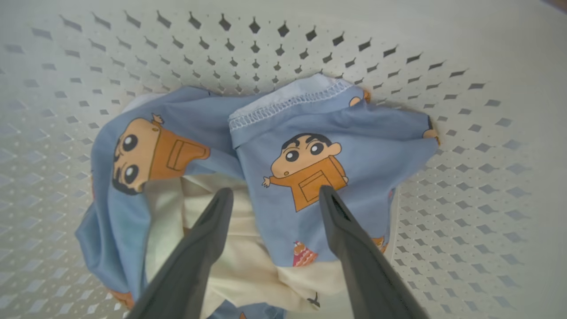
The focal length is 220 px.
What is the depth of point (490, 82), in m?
0.093
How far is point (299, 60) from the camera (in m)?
0.105
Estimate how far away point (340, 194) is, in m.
0.131
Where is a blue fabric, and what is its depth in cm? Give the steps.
Location: (361, 149)
Edge pixels: (249, 190), (426, 138)
Size in the image = √((426 - 249)² + (190 - 138)²) = 184 px
Real size ≈ 10.8 cm
Distance from the camera = focal length · real size / size in the image = 220 · 10.8 / 184 = 12.9 cm
